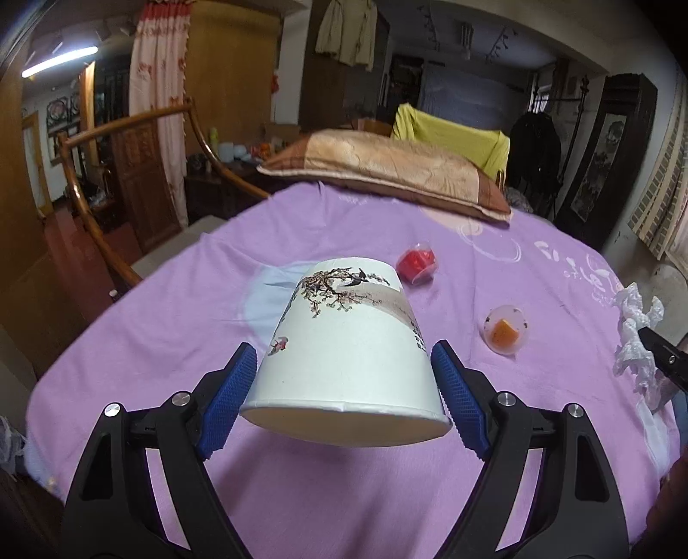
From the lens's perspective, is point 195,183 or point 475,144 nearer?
point 475,144

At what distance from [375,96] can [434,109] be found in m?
2.00

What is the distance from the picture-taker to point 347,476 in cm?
15.0

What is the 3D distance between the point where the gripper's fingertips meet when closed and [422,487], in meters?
0.14

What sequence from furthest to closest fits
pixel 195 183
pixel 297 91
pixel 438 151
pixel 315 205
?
pixel 297 91 > pixel 195 183 > pixel 438 151 > pixel 315 205

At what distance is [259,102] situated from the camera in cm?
188.3

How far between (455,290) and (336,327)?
10.89 inches

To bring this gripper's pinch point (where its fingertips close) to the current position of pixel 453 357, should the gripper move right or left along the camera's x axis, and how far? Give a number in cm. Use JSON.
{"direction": "right", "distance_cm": 4.4}

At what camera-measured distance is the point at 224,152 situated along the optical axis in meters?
1.70

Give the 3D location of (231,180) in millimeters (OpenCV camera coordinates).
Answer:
(-397, -336, 829)

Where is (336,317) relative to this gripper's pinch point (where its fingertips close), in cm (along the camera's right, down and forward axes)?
(-0.3, -1.8, -2.5)

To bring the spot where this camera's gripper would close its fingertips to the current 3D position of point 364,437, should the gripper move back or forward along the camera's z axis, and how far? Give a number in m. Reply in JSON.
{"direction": "back", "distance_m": 0.025}

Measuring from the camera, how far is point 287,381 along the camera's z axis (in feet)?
0.27

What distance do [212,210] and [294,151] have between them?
1293 mm

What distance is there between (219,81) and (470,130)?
5.558 feet

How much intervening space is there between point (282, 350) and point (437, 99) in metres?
5.11

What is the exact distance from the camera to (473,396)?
74mm

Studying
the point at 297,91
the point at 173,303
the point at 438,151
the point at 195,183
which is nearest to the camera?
the point at 173,303

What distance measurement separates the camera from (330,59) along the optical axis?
165.7cm

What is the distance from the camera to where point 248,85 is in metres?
1.65

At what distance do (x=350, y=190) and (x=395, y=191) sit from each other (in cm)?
9.9

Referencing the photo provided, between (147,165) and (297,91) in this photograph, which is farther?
(297,91)

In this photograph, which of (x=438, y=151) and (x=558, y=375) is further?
(x=438, y=151)

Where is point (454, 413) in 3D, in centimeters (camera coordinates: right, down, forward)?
(4.0, 5.1, 8.2)

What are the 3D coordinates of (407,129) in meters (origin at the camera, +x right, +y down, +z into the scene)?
(0.284, -0.668, 1.052)

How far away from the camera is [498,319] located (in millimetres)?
261

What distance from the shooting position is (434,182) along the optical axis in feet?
1.74
